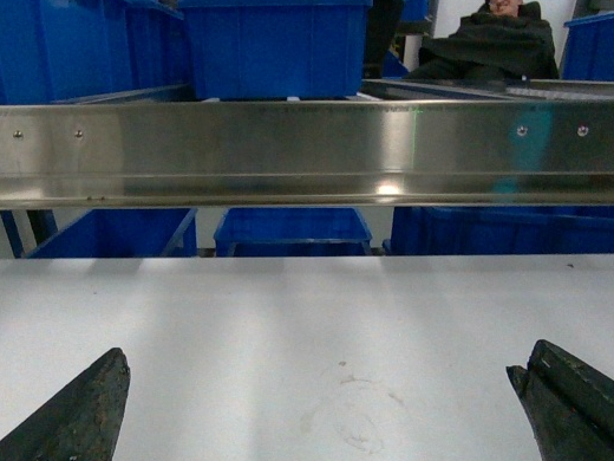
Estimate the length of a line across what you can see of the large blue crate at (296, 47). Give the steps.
True span ≈ 31.6 cm
Endpoints: (192, 49), (363, 46)
Span in the image = √((363 − 192)² + (49 − 46)²) = 171 px
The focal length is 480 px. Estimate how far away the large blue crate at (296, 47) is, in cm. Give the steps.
Distance = focal length × true span / span in the image = 480 × 31.6 / 171 = 88.7 cm
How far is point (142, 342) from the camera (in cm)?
42.3
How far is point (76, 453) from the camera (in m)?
0.078
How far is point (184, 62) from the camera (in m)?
0.959
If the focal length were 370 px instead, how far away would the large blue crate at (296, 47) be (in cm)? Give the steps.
Distance = focal length × true span / span in the image = 370 × 31.6 / 171 = 68.4 cm
